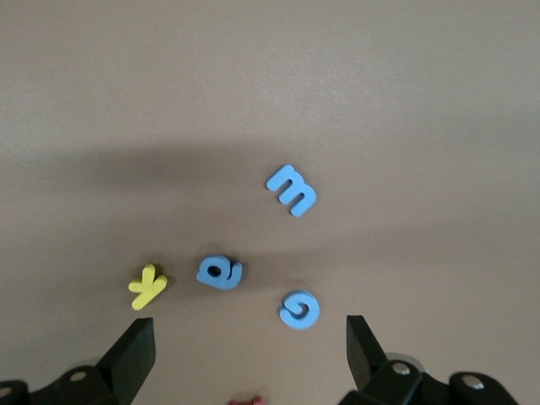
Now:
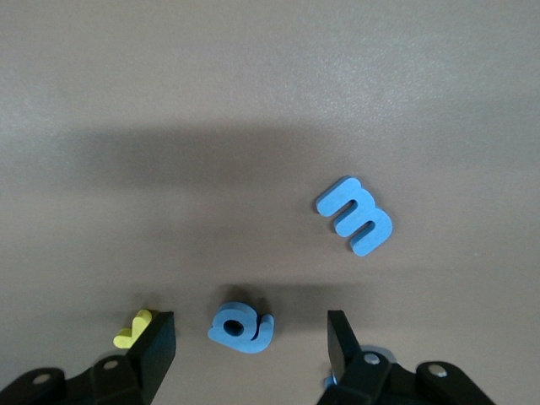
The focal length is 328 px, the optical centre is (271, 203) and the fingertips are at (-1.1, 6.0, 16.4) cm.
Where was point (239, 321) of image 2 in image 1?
[218, 267]
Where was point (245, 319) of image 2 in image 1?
[222, 265]
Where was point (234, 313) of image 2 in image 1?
[214, 261]
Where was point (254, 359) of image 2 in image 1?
[229, 294]
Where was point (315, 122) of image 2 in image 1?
[263, 130]
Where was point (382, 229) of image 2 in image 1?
[309, 198]
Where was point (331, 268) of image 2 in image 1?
[278, 227]
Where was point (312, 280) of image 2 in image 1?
[266, 235]
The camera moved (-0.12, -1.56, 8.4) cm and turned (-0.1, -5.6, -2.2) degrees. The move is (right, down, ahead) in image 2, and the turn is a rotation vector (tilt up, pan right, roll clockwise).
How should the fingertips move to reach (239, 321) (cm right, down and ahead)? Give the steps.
In image 1: (218, 267)
Lens distortion: small
Without the rotation = (218, 267) rotated by (0.1, 5.6, 2.2) degrees = (248, 264)
Shift in y = 264 - 321 = -57 px
Pixels from centre = 264 - 203 = 61 px
Depth = (focal length × move down - pixels from centre × move ahead) / shift = (328 × (-1.56) - 61 × 8.4) / (-57) = (-511.68 - 512.4) / (-57) = -1024.08 / (-57) = 18.0 cm
Right of the camera = (x - centre x) × depth / focal length = (239 - 271) × 18.0 / 328 = -1.8 cm
Down from the camera = (y - centre y) × depth / focal length = (321 - 203) × 18.0 / 328 = 6.5 cm
Offset = (right, down, depth) - fingertips = (-1.8, 6.5, 18.0) - (-1.1, 6.0, 16.4) = (-0.7, 0.5, 1.6) cm
Between the fingers? maybe
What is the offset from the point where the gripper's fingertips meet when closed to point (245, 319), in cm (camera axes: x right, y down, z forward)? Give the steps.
In image 1: (222, 265)
Lens distortion: small
Without the rotation = (222, 265) rotated by (0.1, 5.6, 2.2) degrees = (252, 262)
Shift in y = 262 - 319 = -57 px
Pixels from centre = 262 - 203 = 59 px
Depth = (focal length × move down - pixels from centre × move ahead) / shift = (328 × (-1.56) - 59 × 8.4) / (-57) = (-511.68 - 495.6) / (-57) = -1007.28 / (-57) = 17.7 cm
Right of the camera = (x - centre x) × depth / focal length = (245 - 271) × 17.7 / 328 = -1.4 cm
Down from the camera = (y - centre y) × depth / focal length = (319 - 203) × 17.7 / 328 = 6.3 cm
Offset = (right, down, depth) - fingertips = (-1.4, 6.3, 17.7) - (-1.1, 6.0, 16.4) = (-0.3, 0.3, 1.3) cm
Between the fingers? maybe
